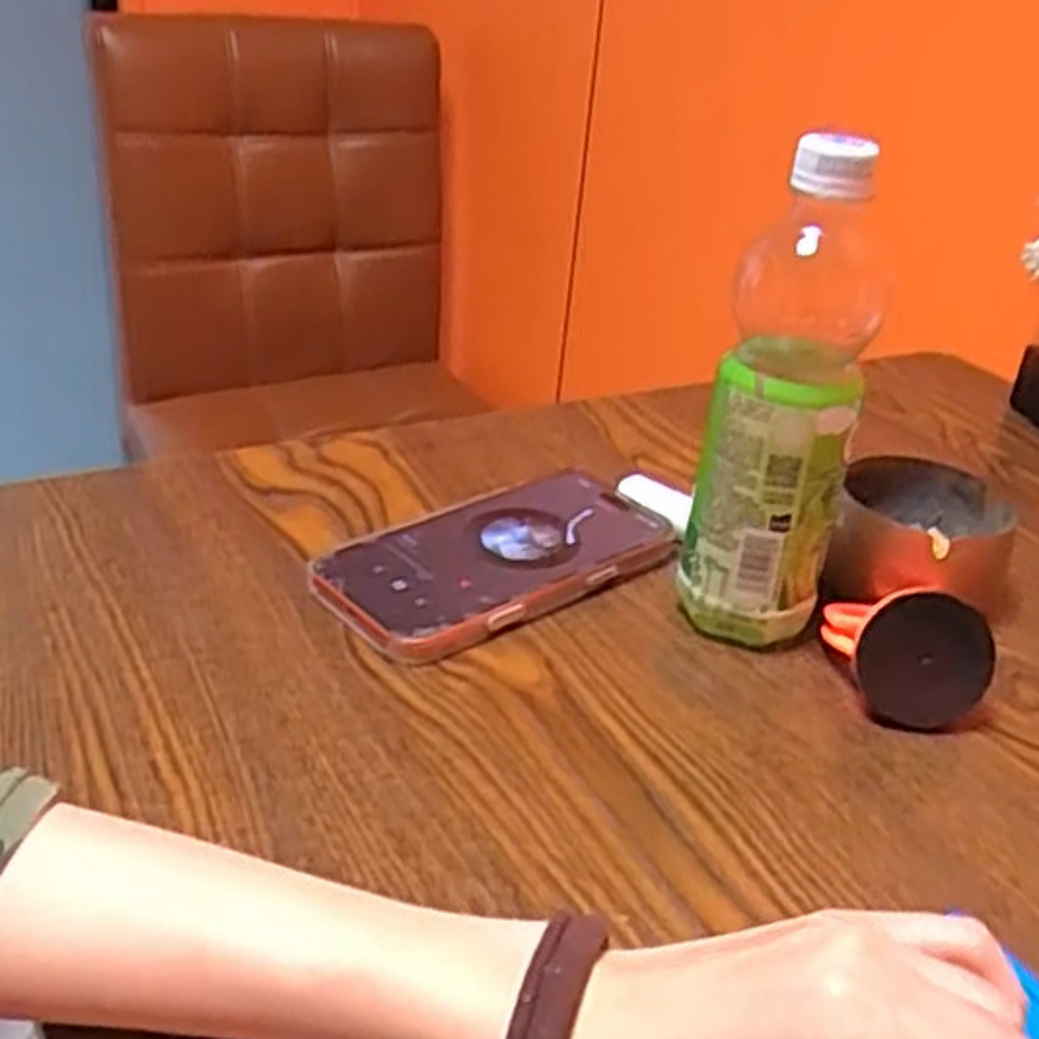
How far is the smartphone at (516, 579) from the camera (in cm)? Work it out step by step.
Edge pixels: (343, 622), (653, 512)
Physical size across the line of sight ≈ 15.2 cm
Apparent size = √((653 - 343)² + (622 - 512)²) = 329 px
Focal length ≈ 1150 px
Depth = focal length · physical size / apparent size = 1150 · 15.2 / 329 = 53.1 cm
